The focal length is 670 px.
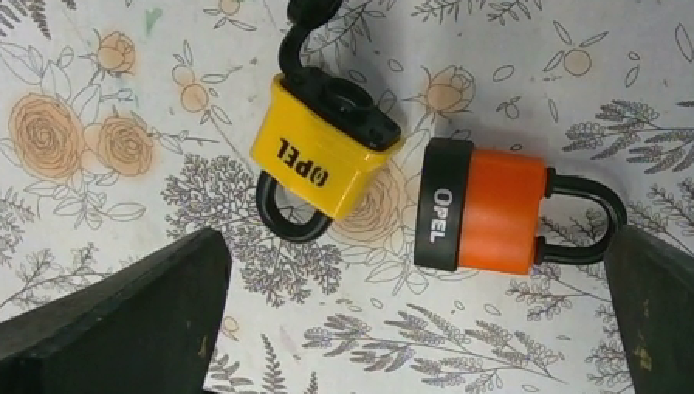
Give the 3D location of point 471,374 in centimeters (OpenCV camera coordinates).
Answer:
(5.1, 7.2, 27.5)

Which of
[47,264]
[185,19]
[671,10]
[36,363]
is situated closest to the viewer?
[36,363]

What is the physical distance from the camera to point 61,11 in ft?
0.942

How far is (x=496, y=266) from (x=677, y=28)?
10.0cm

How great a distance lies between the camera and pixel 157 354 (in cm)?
11.6

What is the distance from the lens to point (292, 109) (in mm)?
233

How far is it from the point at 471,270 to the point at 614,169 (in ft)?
0.221

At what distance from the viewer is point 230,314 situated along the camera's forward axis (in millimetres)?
308

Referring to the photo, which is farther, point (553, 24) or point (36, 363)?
point (553, 24)

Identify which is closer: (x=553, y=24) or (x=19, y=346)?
(x=19, y=346)

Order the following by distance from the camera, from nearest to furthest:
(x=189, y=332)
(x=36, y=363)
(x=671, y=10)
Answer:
1. (x=36, y=363)
2. (x=189, y=332)
3. (x=671, y=10)

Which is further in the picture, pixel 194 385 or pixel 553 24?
pixel 553 24

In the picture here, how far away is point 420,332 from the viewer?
27.6 centimetres

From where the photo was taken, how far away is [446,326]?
0.890ft

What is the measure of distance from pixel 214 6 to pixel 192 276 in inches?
6.26

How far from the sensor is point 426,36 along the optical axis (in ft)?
0.775

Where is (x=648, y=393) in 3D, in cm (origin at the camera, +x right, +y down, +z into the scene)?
(5.6, 3.6, 12.1)

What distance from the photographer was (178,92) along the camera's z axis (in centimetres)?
28.0

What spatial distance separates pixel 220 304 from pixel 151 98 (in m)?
0.158

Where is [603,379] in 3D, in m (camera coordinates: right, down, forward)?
(0.100, 0.071, 0.255)

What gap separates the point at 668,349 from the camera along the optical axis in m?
0.109

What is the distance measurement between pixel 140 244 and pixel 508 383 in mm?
172

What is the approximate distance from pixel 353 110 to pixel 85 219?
0.153 metres
